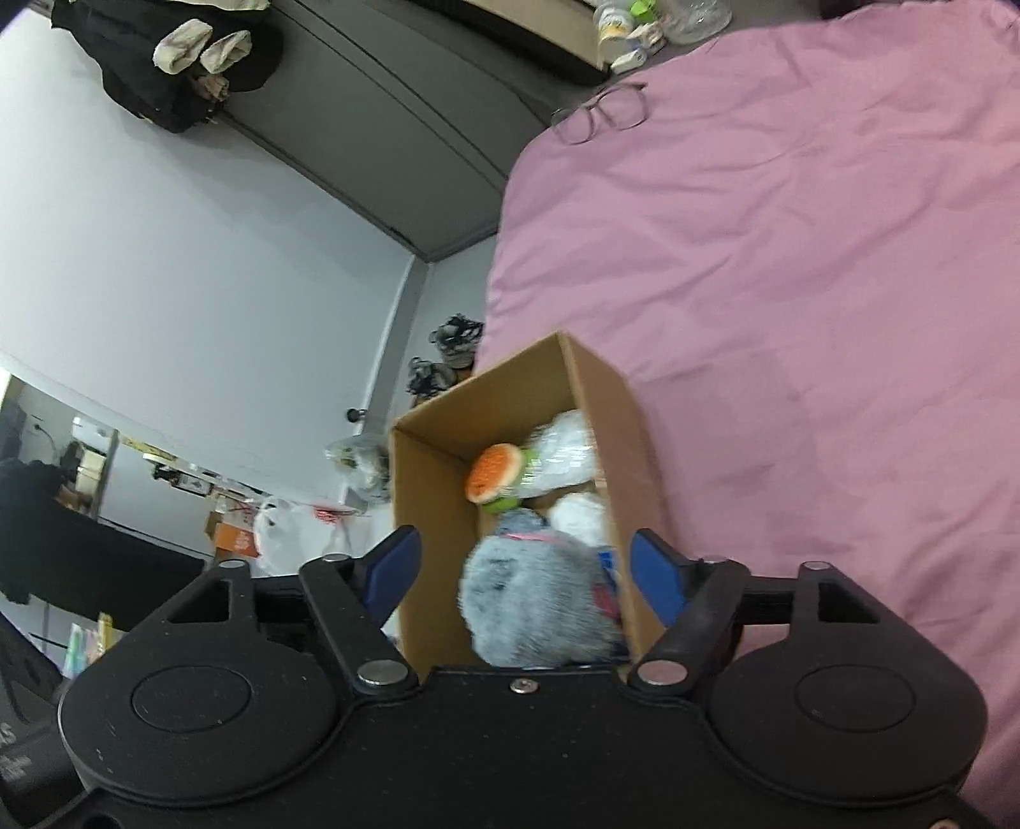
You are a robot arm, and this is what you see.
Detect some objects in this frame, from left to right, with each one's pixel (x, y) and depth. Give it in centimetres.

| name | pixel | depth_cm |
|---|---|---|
| orange cardboard box | [228, 539] | 144.4 |
| cardboard box | [230, 532] | 145.0 |
| white plastic bag | [288, 535] | 120.4 |
| clear plastic wrap | [362, 460] | 119.3 |
| black shoe | [427, 379] | 115.6 |
| cardboard box | [435, 446] | 37.2 |
| black shoe | [457, 341] | 116.4 |
| orange round plush toy | [500, 466] | 34.0 |
| gray plush toy | [538, 597] | 23.0 |
| clear plastic wrap | [563, 449] | 31.4 |
| white plastic bag | [580, 516] | 30.2 |
| eyeglasses | [623, 106] | 45.2 |

